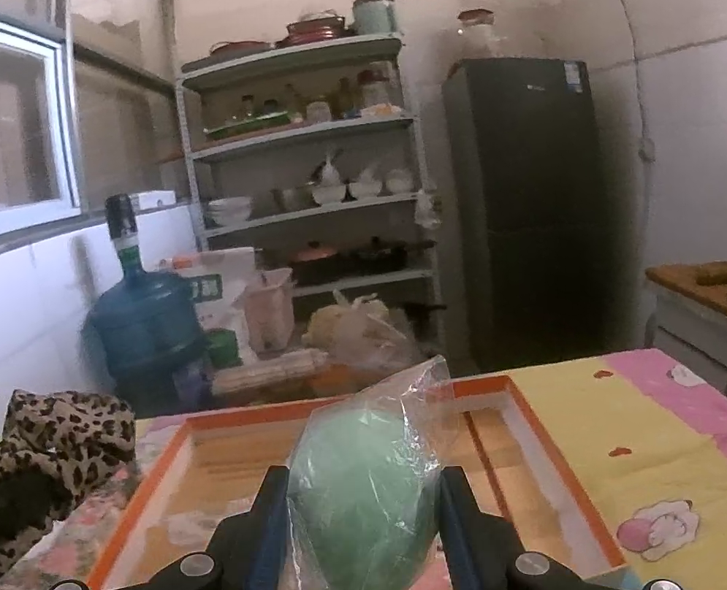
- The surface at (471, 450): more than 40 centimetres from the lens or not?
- No
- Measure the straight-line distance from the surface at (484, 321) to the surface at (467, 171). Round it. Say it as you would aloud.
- Sixty-seven centimetres
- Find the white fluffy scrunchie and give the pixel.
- Not found
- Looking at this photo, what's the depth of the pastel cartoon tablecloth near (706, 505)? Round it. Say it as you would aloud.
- Twenty-one centimetres
